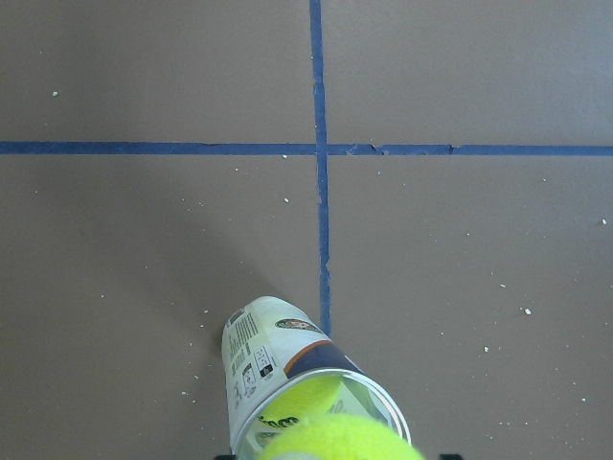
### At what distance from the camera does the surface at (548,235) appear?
Its depth is about 0.443 meters.

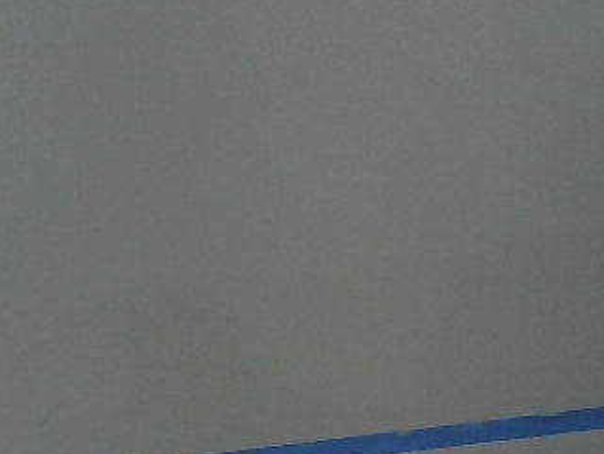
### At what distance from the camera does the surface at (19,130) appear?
Its depth is about 0.418 meters.

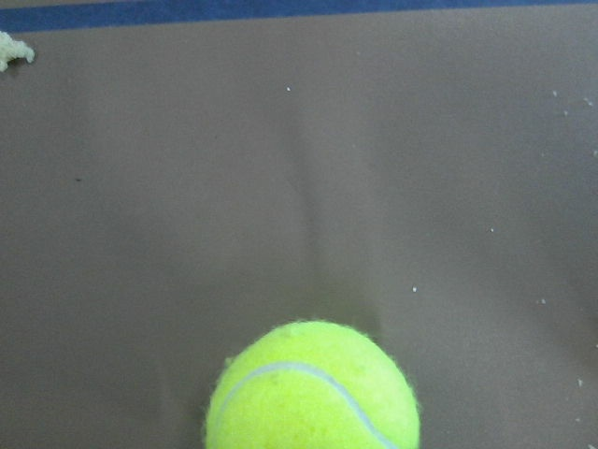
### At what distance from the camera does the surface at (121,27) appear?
Its depth is about 0.173 meters.

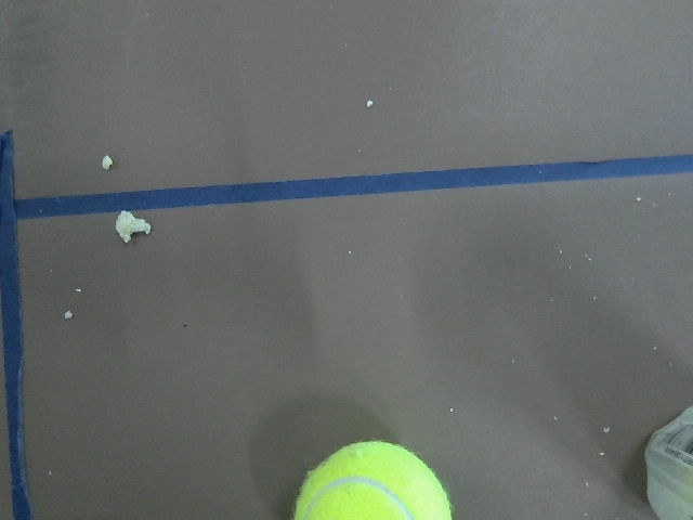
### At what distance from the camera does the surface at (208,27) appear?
Its depth is about 0.258 meters.

